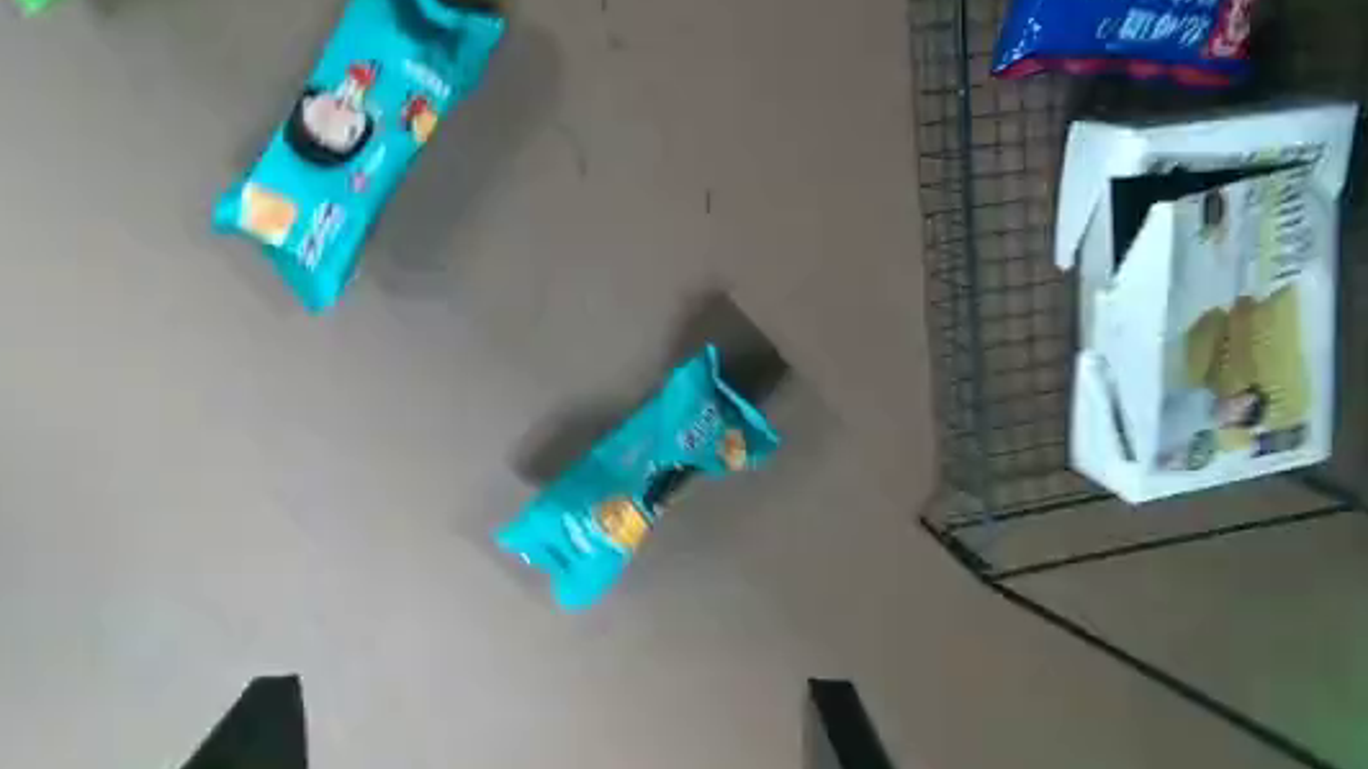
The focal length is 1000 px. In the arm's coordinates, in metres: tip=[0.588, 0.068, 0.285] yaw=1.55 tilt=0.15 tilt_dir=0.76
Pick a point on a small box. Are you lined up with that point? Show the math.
Small box: pixel (1199, 302)
Spot straight below the gripper: (525, 334)
Gap right in the picture ≈ 0.264 m
Gap up in the picture ≈ 0.018 m
Picture right, in the arm's axes = (cos(yaw), sin(yaw)) = (cos(1.55), sin(1.55)) = (0.021, 1.000)
Picture up, in the arm's axes = (-sin(yaw), cos(yaw)) = (-1.000, 0.021)
Move = gap right × picture right + gap up × picture up = 0.264 × (0.021, 1.000) + 0.018 × (-1.000, 0.021) = (-0.012, 0.264) m
Goal = tip + move = (0.588, 0.068) + (-0.012, 0.264) = (0.576, 0.332) m
Length of the move = √((-0.012)² + 0.264²) = 0.264 m
Lined up (within 0.02 m)? 0.264 ≥ 0.02, so no
